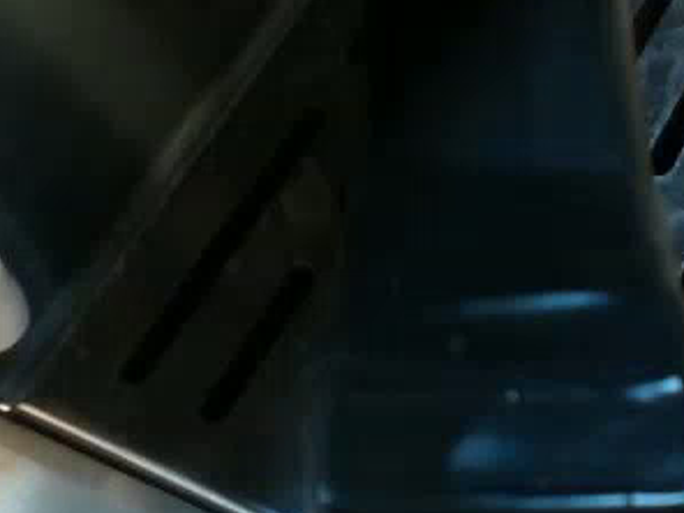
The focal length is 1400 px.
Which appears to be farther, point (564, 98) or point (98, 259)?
point (98, 259)

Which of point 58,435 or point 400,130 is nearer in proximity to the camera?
point 400,130

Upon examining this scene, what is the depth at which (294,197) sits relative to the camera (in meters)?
0.261

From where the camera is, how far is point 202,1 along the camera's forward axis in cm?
26.2

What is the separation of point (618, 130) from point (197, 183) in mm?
169

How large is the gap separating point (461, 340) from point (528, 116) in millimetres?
20

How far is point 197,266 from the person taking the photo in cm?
25.5

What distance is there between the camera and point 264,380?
0.788 ft

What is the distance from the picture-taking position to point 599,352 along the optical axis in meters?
0.092

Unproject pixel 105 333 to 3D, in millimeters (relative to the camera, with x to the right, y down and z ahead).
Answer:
(-41, 14, 248)

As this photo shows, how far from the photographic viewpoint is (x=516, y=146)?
0.336 feet

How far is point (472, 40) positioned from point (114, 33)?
0.463ft

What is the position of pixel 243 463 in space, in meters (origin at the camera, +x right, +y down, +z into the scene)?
(-0.016, 0.034, 0.231)

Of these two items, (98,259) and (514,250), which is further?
(98,259)

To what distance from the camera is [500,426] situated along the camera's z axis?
0.089 m

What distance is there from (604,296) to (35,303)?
16.4 centimetres

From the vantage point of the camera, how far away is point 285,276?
0.827ft
